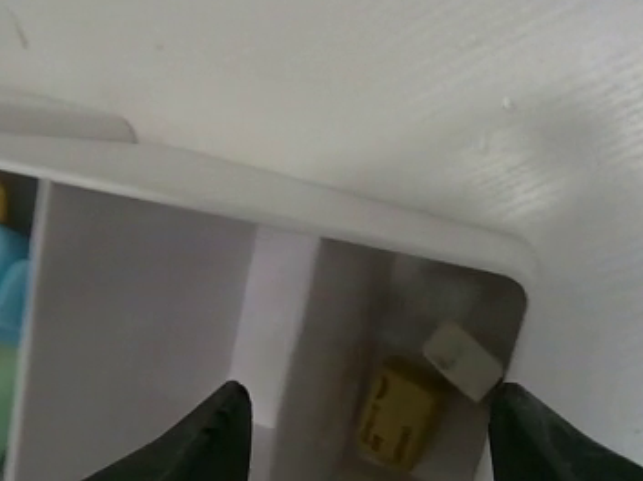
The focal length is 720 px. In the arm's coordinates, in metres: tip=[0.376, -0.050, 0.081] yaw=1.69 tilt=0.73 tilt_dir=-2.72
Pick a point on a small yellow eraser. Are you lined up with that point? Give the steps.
Small yellow eraser: pixel (405, 401)
Spot straight below the gripper: (445, 317)
Gap right in the image ≈ -0.010 m
Gap up in the image ≈ -0.024 m
Image right, in the arm's axes = (cos(yaw), sin(yaw)) = (cos(1.69), sin(1.69)) = (-0.119, 0.993)
Image up, in the arm's axes = (-sin(yaw), cos(yaw)) = (-0.993, -0.119)
Move = gap right · image right + gap up · image up = -0.010 · (-0.119, 0.993) + (-0.024) · (-0.993, -0.119) = (0.025, -0.007) m
New position = tip + move = (0.376, -0.050) + (0.025, -0.007) = (0.401, -0.057) m
Length of the move = √(0.025² + (-0.007)²) = 0.026 m
Lined up (within 0.02 m)? 0.026 ≥ 0.02, so no
